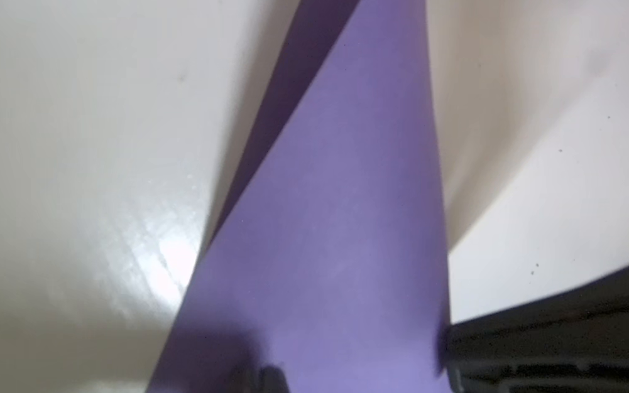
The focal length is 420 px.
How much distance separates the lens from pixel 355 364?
0.124 metres

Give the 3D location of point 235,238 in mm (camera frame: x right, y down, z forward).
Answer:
(-18, 8, 92)

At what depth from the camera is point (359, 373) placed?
126 mm

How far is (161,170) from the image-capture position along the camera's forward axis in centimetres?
7.7

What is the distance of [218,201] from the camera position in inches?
3.46

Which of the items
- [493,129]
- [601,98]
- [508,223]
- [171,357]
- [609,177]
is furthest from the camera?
[609,177]

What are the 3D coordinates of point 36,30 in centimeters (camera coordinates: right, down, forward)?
(-4.2, -2.4, 5.7)

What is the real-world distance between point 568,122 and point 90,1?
0.222 m

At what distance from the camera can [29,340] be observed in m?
0.068

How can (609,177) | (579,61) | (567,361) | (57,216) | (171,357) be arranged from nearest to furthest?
(57,216), (171,357), (567,361), (579,61), (609,177)

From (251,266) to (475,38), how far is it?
4.17 inches

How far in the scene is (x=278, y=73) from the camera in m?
0.090

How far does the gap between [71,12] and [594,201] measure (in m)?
0.286

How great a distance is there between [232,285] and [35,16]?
0.205 ft

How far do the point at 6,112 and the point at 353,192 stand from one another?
7.5cm

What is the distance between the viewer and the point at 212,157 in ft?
0.277

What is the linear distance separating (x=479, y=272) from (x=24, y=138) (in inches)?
6.52

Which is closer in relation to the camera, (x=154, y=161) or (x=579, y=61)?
(x=154, y=161)

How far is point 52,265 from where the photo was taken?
0.068 meters

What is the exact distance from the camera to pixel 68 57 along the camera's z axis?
61mm

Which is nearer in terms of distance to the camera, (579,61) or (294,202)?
(294,202)

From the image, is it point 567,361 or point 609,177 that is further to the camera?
point 609,177

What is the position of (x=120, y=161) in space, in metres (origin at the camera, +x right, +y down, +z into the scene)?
(-0.035, -0.006, 0.071)
